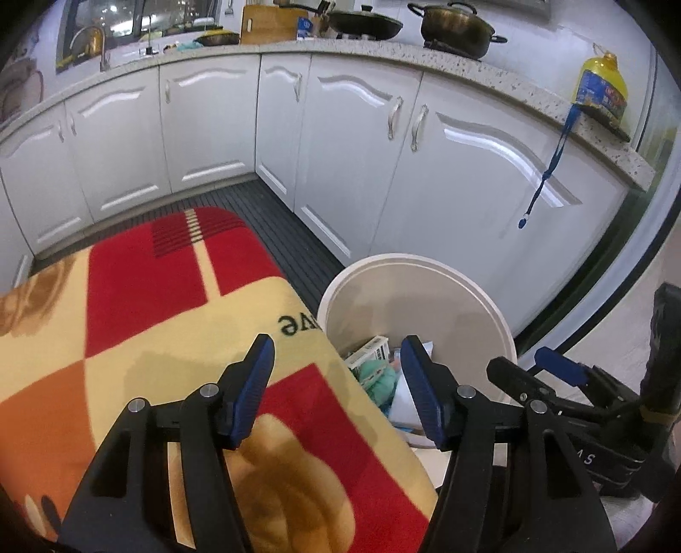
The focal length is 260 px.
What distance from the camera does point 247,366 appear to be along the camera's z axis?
90mm

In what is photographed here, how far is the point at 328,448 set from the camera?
0.13m

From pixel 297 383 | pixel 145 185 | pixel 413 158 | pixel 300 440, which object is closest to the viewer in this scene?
pixel 300 440

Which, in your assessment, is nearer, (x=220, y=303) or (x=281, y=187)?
(x=220, y=303)

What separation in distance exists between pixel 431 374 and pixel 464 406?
20mm

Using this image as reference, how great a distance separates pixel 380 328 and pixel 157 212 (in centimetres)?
118.8

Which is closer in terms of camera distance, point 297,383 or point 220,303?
point 297,383

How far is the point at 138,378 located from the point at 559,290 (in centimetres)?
57.5

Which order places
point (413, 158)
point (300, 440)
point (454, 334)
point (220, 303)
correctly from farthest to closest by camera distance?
point (413, 158) → point (454, 334) → point (220, 303) → point (300, 440)

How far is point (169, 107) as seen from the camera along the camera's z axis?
2.526ft

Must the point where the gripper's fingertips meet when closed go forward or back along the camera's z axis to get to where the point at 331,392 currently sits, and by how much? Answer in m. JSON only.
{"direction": "forward", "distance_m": 0.029}

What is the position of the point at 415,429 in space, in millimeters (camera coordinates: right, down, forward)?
(125, 239, 351)

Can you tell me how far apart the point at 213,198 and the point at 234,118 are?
41.9 cm

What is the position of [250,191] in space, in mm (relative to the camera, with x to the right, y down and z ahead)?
(-442, -445, 1243)

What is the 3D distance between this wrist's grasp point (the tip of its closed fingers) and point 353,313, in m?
0.27

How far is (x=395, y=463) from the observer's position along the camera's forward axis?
0.432ft

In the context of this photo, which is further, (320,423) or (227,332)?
(227,332)

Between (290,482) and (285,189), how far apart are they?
1.10 metres

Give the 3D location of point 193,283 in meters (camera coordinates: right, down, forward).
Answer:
(-0.121, 0.004, 0.199)

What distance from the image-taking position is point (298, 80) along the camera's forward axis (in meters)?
0.71

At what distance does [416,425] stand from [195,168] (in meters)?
1.34

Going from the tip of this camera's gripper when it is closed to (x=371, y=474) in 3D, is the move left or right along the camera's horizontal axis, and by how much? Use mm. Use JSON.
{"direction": "right", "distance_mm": 21}

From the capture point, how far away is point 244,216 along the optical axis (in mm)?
1101

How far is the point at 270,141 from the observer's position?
3.380 ft

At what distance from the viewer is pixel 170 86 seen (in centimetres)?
70.3

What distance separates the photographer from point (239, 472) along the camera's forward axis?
113mm

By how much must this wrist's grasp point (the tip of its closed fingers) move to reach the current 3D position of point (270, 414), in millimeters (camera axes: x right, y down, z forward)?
(-41, 49, 12)
